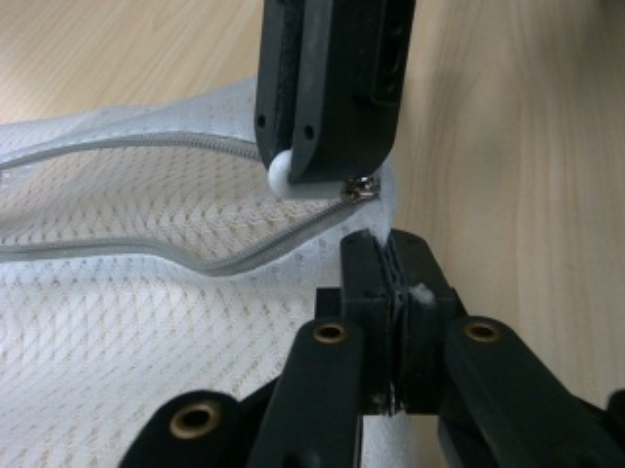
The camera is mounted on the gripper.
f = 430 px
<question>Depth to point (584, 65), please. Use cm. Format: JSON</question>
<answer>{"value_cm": 14.2}</answer>
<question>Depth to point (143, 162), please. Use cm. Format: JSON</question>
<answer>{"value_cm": 17.8}</answer>
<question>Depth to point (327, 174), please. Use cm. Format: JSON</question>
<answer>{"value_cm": 8.8}</answer>
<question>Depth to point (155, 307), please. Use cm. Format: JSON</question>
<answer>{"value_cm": 12.7}</answer>
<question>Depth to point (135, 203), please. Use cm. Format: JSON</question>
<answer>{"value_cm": 16.7}</answer>
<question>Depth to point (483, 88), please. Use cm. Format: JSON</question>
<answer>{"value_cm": 15.1}</answer>
